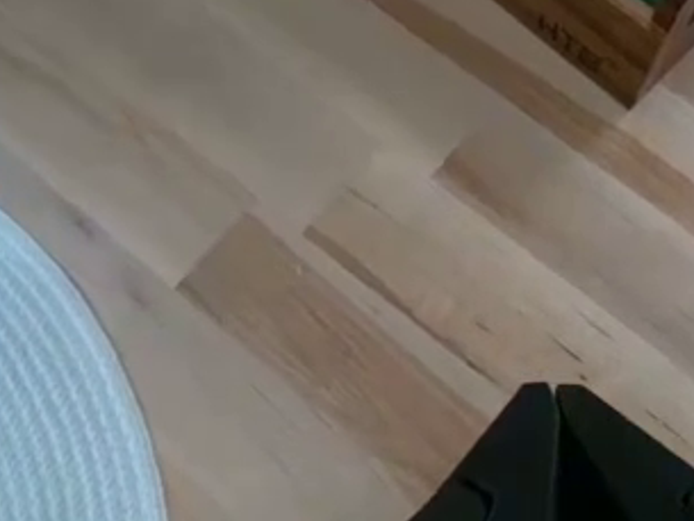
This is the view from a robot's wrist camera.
farther one between the surface at (529, 503) and the surface at (463, 255) - the surface at (463, 255)
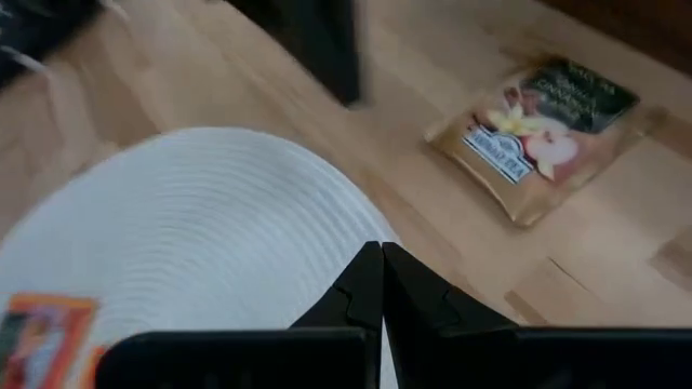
farther one between the surface at (330, 319) and the surface at (127, 74) - the surface at (127, 74)
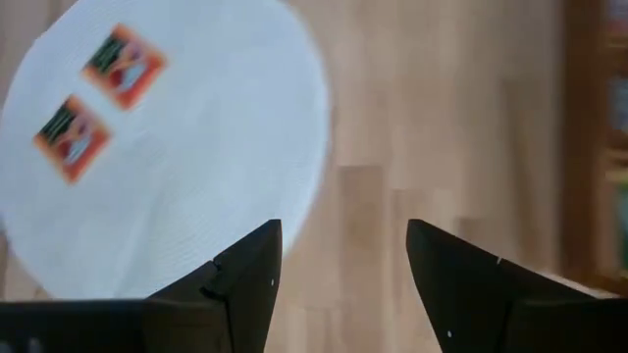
farther one between the surface at (53, 121) and the surface at (183, 311) - the surface at (53, 121)
